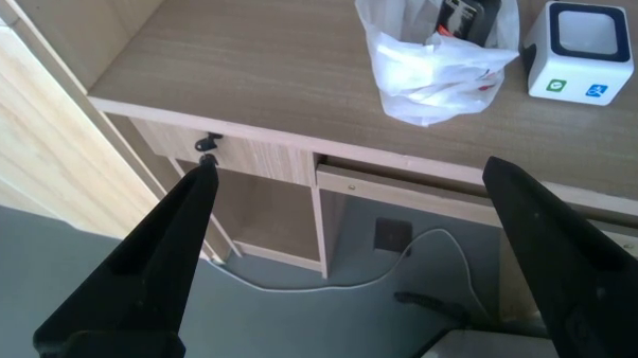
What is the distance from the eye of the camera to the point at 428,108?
1.323ft

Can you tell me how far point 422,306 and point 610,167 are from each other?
28.62 inches

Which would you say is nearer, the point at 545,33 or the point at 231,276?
the point at 545,33

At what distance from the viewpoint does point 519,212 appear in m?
0.107

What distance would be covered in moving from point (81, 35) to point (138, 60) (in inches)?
3.02

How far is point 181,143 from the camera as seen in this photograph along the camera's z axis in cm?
55.5

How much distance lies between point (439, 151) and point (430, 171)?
2.5 centimetres

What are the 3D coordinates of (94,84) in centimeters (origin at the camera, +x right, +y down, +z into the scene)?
(-32.6, -13.8, 49.9)

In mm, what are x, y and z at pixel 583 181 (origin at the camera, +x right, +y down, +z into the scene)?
(299, 3, 391)

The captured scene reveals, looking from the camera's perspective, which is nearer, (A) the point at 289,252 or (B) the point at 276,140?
(B) the point at 276,140

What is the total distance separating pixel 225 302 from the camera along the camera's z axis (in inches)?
41.33

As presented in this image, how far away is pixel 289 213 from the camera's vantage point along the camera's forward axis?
105.8 centimetres

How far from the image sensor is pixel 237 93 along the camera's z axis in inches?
18.85

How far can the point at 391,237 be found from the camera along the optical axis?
1.116 metres

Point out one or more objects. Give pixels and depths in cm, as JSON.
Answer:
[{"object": "bag", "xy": [433, 53], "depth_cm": 37.2}]

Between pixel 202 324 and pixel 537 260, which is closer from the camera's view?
pixel 537 260

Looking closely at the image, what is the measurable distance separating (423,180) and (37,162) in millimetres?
770

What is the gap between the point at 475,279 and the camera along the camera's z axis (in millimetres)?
1047
